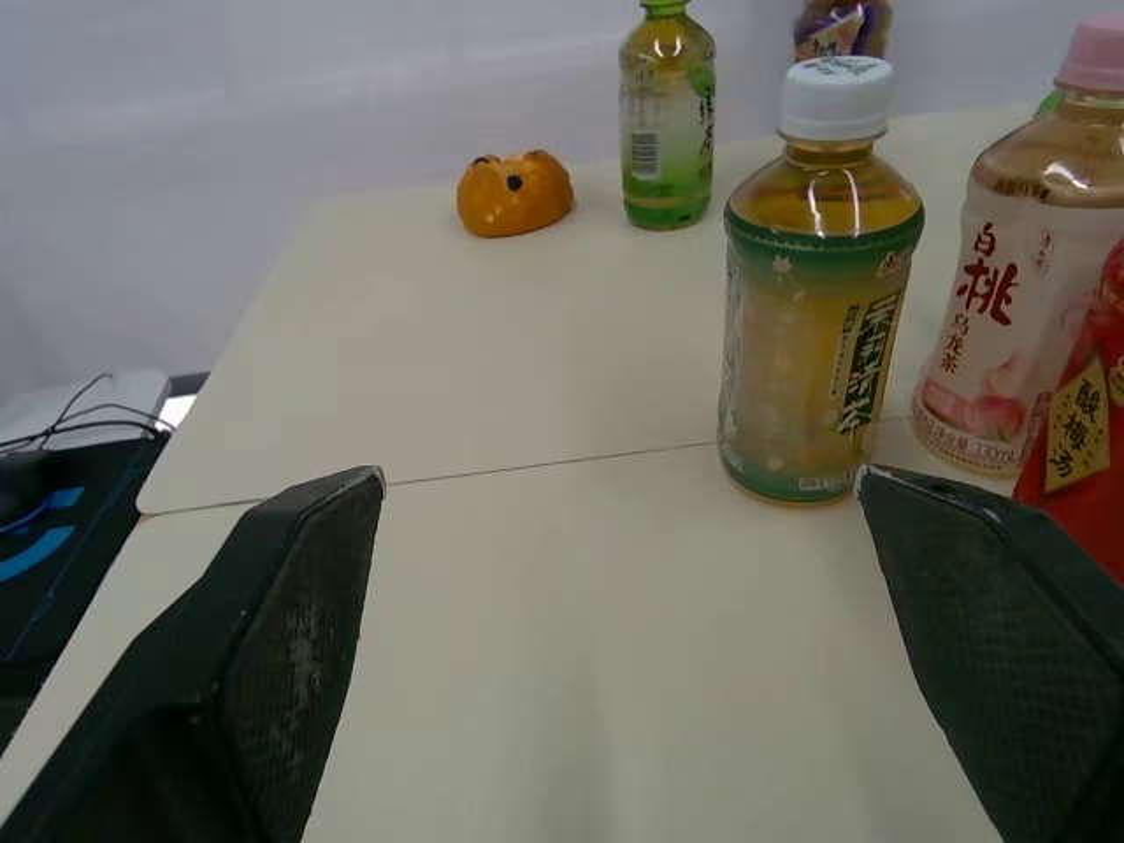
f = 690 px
Prompt: For this image, determine the depth of the pink-capped peach bottle at (1035, 264).
Response: About 22.1 cm.

Prompt: How wide should I open the fingers to get around the small green tea bottle at (817, 317)?
Response: About 5.7 cm.

Prompt: Please tell me the depth of the small green tea bottle at (817, 317) as seen from the camera.
Response: About 21.4 cm.

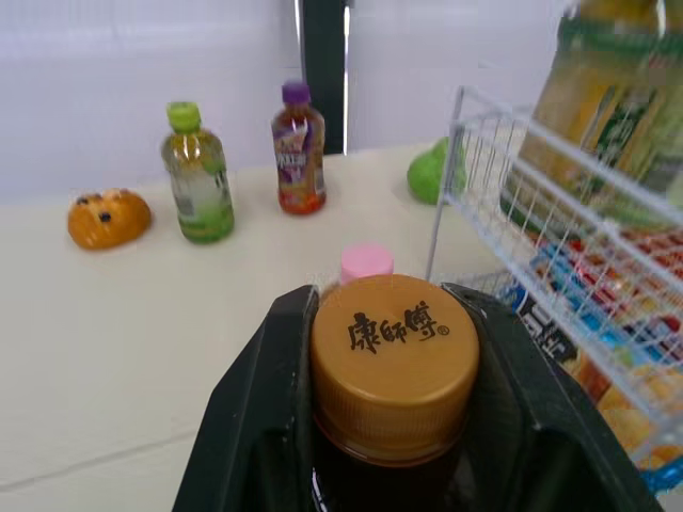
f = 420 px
Prompt: For this image, determine the depth of the gold-brown cap.
Response: About 6.9 cm.

Prompt: How wide should I open the fingers to get around the purple-capped bottle?
Response: About 5.7 cm.

Prompt: Please tell me the depth of the purple-capped bottle as seen from the camera.
Response: About 47.8 cm.

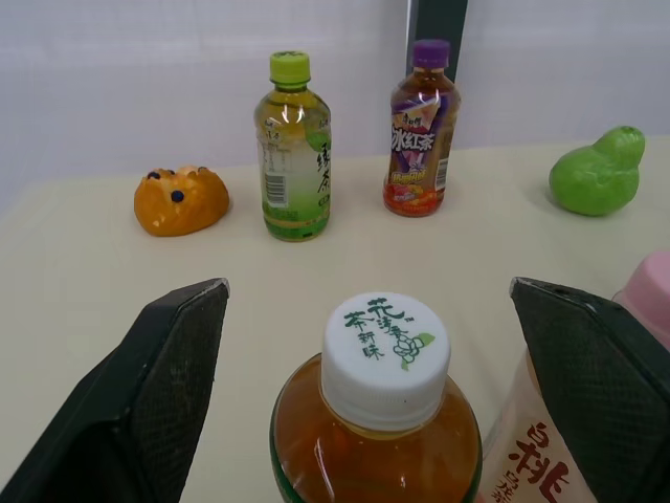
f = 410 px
Prompt: For this image, determine the depth of the white cap.
Response: About 8.6 cm.

Prompt: How wide should I open the fingers to get around the white cap?
Response: About 2.7 cm.

